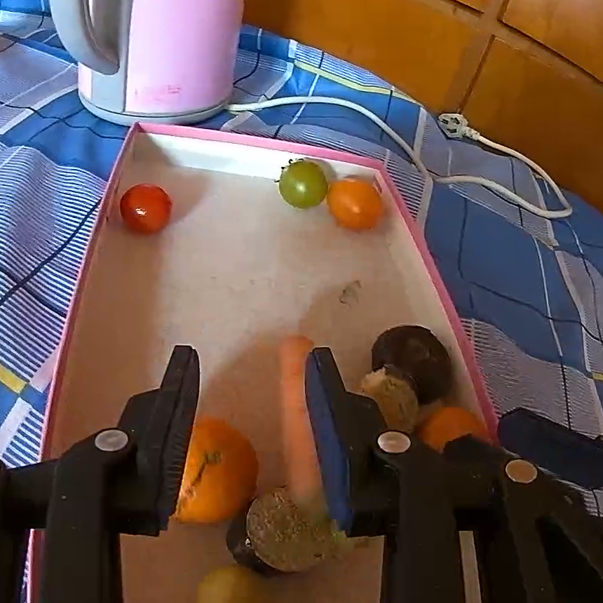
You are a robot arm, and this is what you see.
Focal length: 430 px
1. Adding atmospheric haze in post, where far objects fade toward gray, which of the small yellow fruit seen at column 231, row 593 or the green fruit seen at column 301, row 185 would keep more of its original color?
the small yellow fruit
2. If a lamp at the camera lit two equally pale objects, which would get less light, the small yellow fruit seen at column 231, row 593 or the green fruit seen at column 301, row 185?
the green fruit
3. Which of the green fruit seen at column 301, row 185 or the small yellow fruit seen at column 231, row 593 would a wiper moving downward from the image's top border reach sooner?
the green fruit
